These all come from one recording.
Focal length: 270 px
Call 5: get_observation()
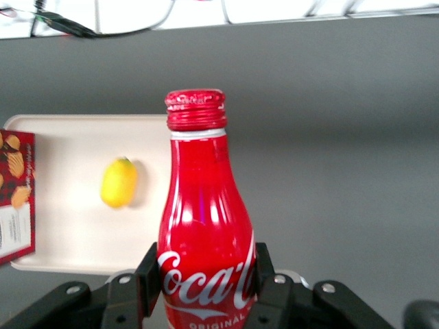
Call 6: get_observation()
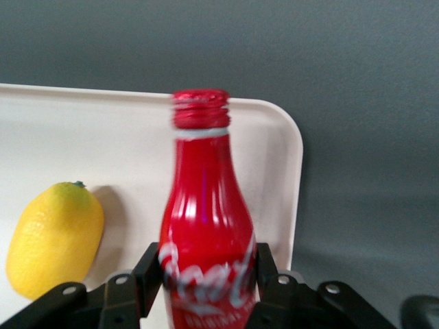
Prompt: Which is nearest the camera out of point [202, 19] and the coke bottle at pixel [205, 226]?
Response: the coke bottle at pixel [205, 226]

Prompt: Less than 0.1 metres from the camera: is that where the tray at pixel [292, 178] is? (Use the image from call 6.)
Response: no

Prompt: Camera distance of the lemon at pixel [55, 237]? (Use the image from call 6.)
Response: 0.162 metres

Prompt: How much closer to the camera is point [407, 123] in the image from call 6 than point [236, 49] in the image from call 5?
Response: 0.249 metres

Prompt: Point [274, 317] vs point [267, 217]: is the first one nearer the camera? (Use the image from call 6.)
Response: yes

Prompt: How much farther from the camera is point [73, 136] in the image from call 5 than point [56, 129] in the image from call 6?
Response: 0.233 metres

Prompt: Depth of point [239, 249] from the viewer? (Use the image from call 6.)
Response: 0.120 metres

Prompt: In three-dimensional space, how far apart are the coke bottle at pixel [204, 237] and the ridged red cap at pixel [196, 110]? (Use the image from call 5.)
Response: 0.055 metres

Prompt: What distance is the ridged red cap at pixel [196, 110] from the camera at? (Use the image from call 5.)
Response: 0.112 metres

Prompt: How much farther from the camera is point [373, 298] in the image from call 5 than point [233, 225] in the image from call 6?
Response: 0.296 metres

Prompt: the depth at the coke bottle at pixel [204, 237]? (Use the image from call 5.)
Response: 0.114 metres

